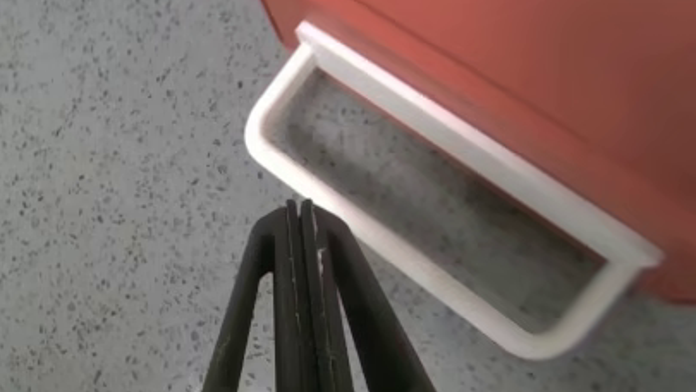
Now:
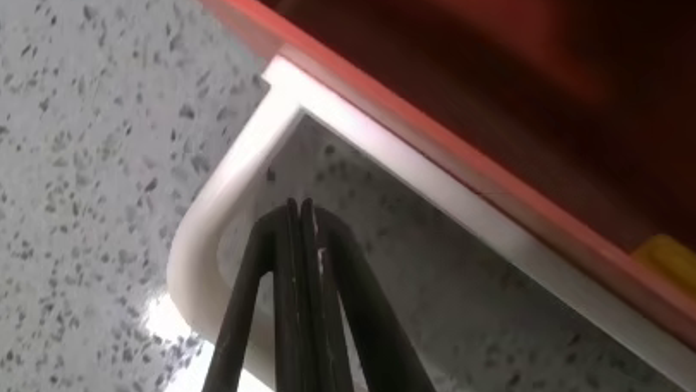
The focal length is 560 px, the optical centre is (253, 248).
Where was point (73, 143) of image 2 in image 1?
[153, 159]
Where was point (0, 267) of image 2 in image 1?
[105, 229]
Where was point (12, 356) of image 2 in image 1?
[105, 282]
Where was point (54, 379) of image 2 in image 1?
[128, 295]
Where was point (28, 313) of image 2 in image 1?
[117, 256]
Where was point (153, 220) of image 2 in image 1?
[194, 200]
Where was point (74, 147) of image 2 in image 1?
[154, 161]
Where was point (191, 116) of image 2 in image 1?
[219, 144]
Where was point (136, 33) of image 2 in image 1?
[193, 102]
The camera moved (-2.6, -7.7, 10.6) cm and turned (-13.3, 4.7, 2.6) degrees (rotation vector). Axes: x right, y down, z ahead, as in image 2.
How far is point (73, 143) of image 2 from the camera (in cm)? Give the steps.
Same point in image 1: (153, 159)
Lens distortion: small
With the camera's turn undone = (153, 159) rotated by (13.3, -4.7, -2.6) degrees = (89, 21)
Parallax in y = 21 − 143 = -122 px
Pixels from centre = 21 − 248 = -227 px
Depth = (focal length × move down − pixels from centre × move ahead) / parallax = (560 × (-7.7) − (-227) × 10.6) / (-122) = (-4312 − (-2406.2)) / (-122) = -1905.8 / (-122) = 15.6 cm
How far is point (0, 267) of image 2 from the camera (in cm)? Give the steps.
Same point in image 1: (105, 229)
Lens distortion: small
With the camera's turn undone = (105, 229) rotated by (13.3, -4.7, -2.6) degrees = (44, 101)
Parallax in y = 101 − 267 = -166 px
Pixels from centre = 101 − 248 = -147 px
Depth = (focal length × move down − pixels from centre × move ahead) / parallax = (560 × (-7.7) − (-147) × 10.6) / (-166) = (-4312 − (-1558.2)) / (-166) = -2753.8 / (-166) = 16.6 cm
